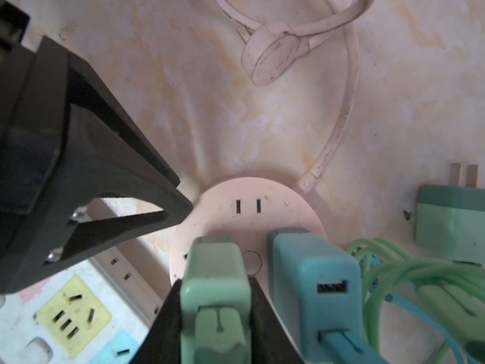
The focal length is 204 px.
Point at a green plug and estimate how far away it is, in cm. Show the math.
Location: (216, 268)
Edges: (180, 300), (251, 300)
Apparent size = 251 - 180 = 71 px
Actual size ~ 2.5 cm
Depth = focal length * actual size / apparent size = 204 * 2.5 / 71 = 7.2 cm
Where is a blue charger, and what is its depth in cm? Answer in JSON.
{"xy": [310, 277], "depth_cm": 8.1}
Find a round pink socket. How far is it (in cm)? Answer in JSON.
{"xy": [247, 205], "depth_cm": 12.7}
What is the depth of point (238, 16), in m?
0.151
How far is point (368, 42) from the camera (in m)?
0.160
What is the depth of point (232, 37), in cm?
15.8
